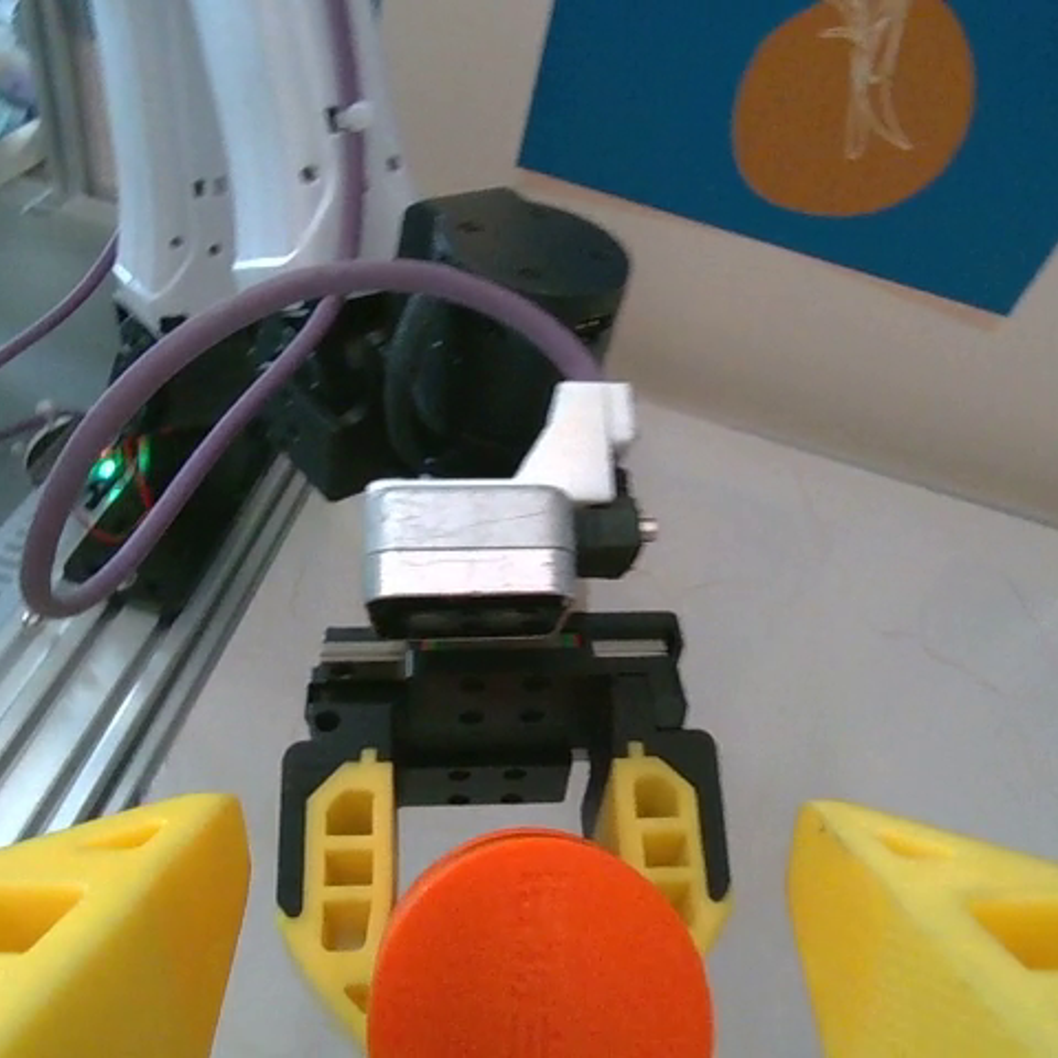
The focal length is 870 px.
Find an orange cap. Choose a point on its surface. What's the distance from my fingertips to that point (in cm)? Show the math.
Where the fingertips would meet: pixel (519, 838), depth ≈ 9.4 cm
Orange cap: pixel (534, 946), depth ≈ 12.3 cm
Forward = object depth - fingertip depth = 12.3 - 9.4 = 2.9 cm
Right of the fingertips ≈ 0.3 cm
Down from the fingertips ≈ 2.6 cm
Total distance = sqrt(forward^2 + right^2 + down^2) = sqrt(2.9^2 + 0.3^2 + 2.6^2) = 3.9 cm
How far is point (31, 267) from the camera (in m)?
0.664
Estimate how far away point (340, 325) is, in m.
0.296
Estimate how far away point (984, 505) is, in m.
0.773
